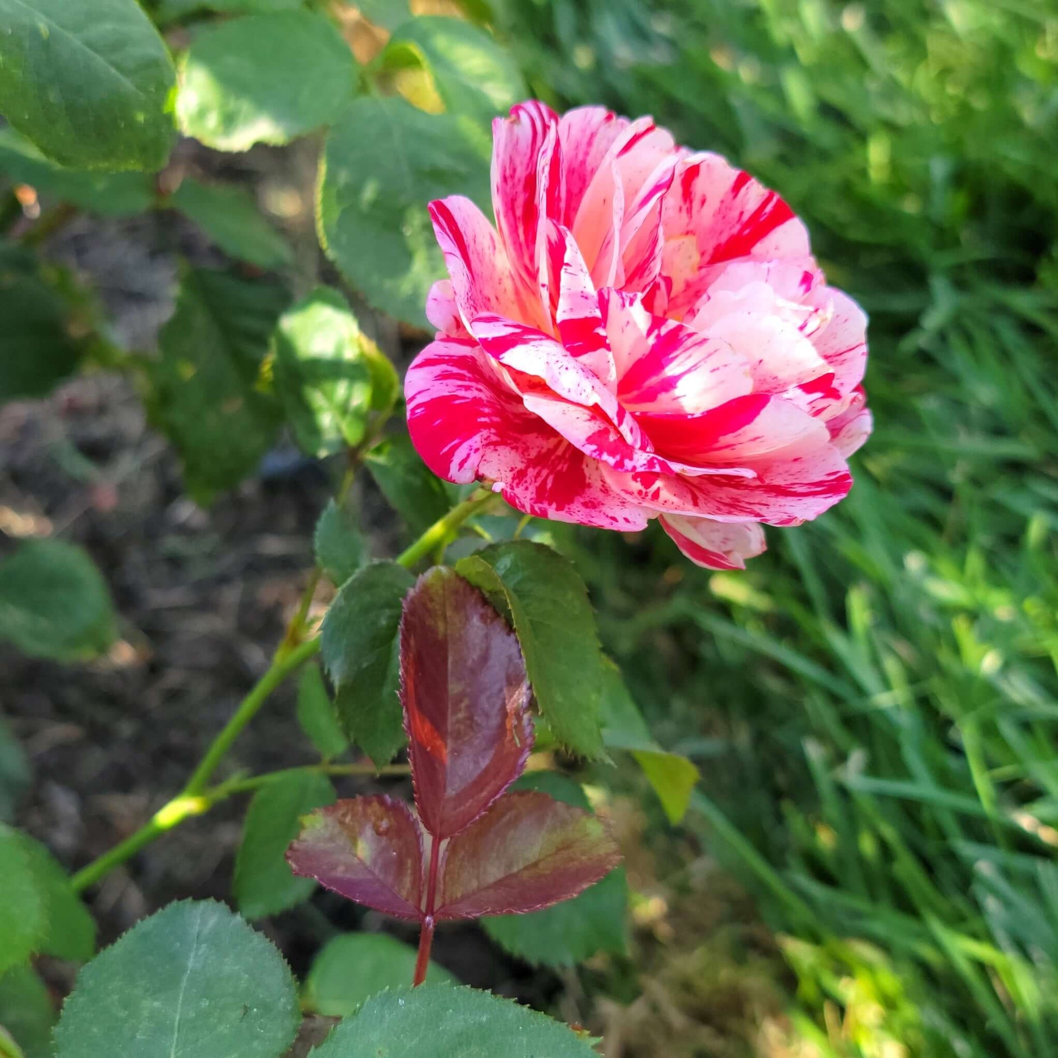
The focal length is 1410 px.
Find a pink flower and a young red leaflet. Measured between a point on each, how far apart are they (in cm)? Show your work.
Pink flower: at (636, 340), depth: about 20.5 cm
Young red leaflet: at (460, 702), depth: about 20.7 cm
Difference across the image: about 5.9 cm
Depth difference = 20.7 - 20.5 = 0.2 cm
Distance = sqrt(difference across the image^2 + depth difference^2) = sqrt(5.9^2 + 0.2^2) = 5.9 cm
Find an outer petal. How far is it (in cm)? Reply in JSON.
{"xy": [504, 442], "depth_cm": 20.2}
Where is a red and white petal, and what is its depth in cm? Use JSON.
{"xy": [748, 495], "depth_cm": 20.4}
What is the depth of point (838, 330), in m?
0.22
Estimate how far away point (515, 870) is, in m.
0.21
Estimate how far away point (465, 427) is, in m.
0.20
